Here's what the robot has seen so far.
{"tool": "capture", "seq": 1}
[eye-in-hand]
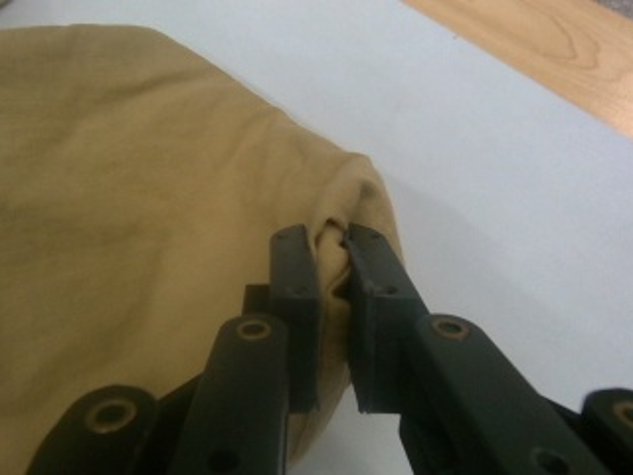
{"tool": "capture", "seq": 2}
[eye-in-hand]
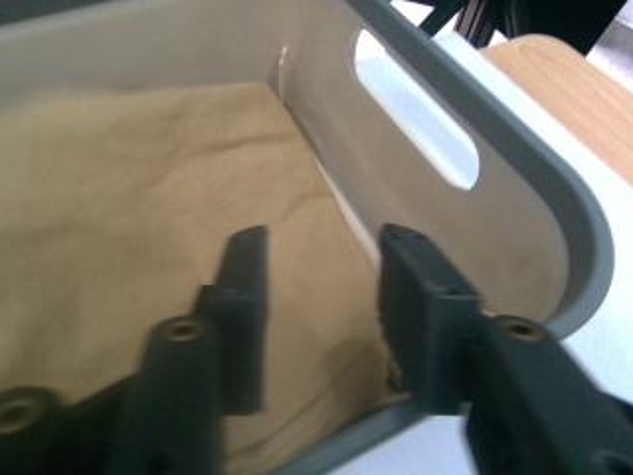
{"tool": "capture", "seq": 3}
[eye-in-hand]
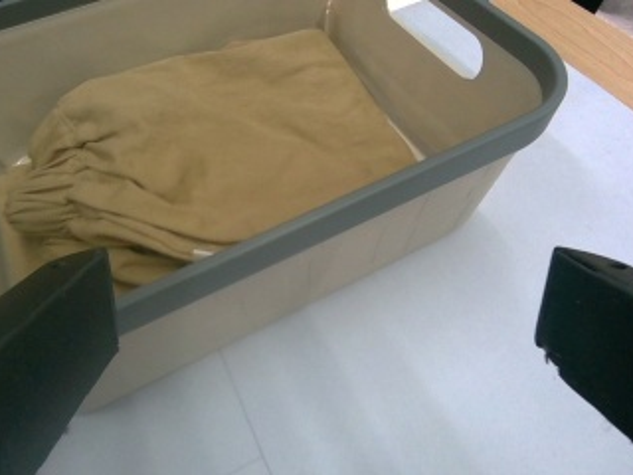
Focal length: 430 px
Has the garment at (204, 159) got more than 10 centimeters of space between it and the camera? yes
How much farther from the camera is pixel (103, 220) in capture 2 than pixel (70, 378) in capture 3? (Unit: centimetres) 9.7 centimeters
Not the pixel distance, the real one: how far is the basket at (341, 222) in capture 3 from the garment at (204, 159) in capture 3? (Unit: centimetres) 11.0 centimeters
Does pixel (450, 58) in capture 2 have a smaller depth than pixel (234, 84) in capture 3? yes
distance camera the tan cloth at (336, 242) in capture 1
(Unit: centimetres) 9.8 centimeters
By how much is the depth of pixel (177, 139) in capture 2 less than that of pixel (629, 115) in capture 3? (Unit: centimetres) 10.0 centimeters
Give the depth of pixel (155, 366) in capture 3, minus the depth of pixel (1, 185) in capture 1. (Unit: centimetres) 2.5 centimeters
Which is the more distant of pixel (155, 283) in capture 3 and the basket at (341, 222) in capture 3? the basket at (341, 222) in capture 3
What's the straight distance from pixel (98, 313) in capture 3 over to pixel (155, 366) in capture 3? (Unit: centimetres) 10.6 centimeters
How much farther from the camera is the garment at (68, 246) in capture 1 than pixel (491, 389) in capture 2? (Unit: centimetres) 8.1 centimeters
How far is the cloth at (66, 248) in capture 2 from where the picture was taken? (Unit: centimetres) 15.7 centimeters
